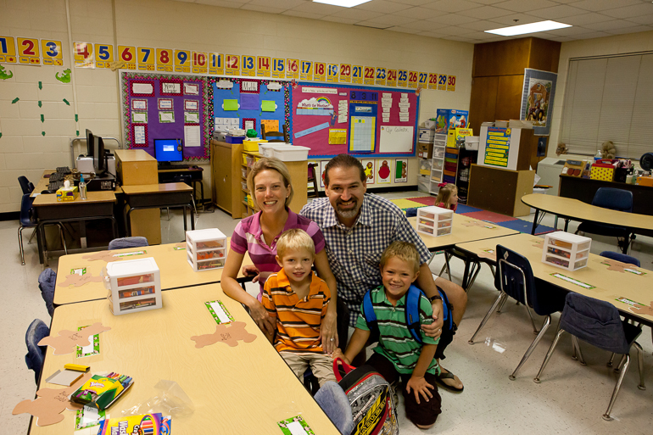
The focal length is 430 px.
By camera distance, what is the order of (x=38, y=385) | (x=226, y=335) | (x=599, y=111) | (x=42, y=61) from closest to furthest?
(x=38, y=385) → (x=226, y=335) → (x=42, y=61) → (x=599, y=111)

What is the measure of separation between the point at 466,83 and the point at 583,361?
7884mm

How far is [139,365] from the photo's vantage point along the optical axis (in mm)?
1525

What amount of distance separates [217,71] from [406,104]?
3.97 meters

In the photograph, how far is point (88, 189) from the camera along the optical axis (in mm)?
4797

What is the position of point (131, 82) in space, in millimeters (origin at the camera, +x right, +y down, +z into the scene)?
(-2889, -1993, 6312)

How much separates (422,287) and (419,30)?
24.0 ft

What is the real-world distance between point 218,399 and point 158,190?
387 cm

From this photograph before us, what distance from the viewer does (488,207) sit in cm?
758

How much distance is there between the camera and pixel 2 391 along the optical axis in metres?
2.45

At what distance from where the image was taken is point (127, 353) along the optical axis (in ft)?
5.24

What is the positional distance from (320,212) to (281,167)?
0.35 metres

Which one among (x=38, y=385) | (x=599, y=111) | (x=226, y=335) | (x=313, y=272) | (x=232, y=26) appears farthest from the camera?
(x=599, y=111)

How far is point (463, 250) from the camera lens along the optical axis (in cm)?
319

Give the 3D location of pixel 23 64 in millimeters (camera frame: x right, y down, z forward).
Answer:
(-4063, -2057, 5723)

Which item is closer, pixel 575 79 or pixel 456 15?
pixel 456 15

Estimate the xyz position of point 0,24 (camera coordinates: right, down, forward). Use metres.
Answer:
(-4.21, -2.50, 5.51)

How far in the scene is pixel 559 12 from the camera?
6434 millimetres

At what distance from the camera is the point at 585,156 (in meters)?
8.53

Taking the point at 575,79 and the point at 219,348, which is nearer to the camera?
the point at 219,348

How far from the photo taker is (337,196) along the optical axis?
2234 millimetres

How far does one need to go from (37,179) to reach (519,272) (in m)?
6.45

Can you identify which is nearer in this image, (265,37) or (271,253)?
(271,253)
